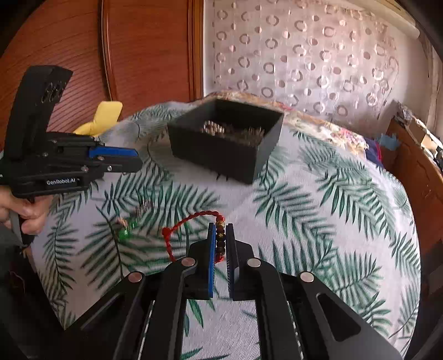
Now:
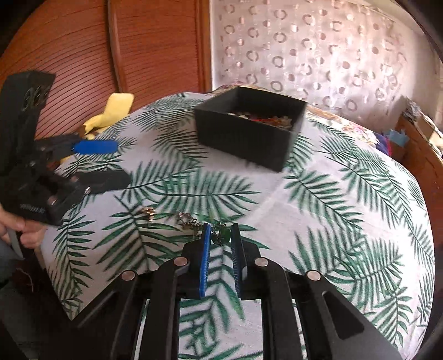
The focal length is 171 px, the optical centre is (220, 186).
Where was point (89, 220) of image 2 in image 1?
[74, 229]
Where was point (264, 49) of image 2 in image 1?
[256, 56]
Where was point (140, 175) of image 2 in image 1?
[120, 187]
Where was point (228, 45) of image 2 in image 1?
[220, 52]
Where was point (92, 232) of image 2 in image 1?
[76, 240]
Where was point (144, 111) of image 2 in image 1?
[129, 122]
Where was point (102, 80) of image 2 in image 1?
[93, 87]
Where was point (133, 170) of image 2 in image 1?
[114, 182]
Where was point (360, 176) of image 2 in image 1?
[338, 187]
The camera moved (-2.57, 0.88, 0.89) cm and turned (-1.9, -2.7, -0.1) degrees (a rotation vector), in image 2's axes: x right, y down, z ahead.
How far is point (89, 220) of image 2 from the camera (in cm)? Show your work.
Same point in image 1: (74, 229)
Lens distortion: too large to triangulate
Estimated depth ≈ 15.3 cm
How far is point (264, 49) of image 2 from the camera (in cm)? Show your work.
Same point in image 1: (256, 56)
Lens distortion: too large to triangulate
Estimated depth ≈ 145.8 cm
